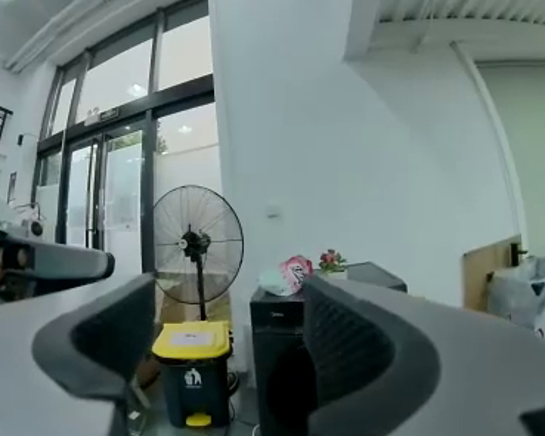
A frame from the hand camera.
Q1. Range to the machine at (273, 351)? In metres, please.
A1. around 0.86 m

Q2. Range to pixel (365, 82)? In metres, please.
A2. around 1.59 m

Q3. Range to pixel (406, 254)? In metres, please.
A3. around 1.55 m

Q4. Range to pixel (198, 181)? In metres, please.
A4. around 2.06 m

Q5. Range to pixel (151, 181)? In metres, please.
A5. around 2.10 m

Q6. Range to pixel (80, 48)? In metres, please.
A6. around 2.33 m

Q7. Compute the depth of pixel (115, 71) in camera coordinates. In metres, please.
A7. around 2.33 m

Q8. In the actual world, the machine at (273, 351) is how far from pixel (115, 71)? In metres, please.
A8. around 3.82 m

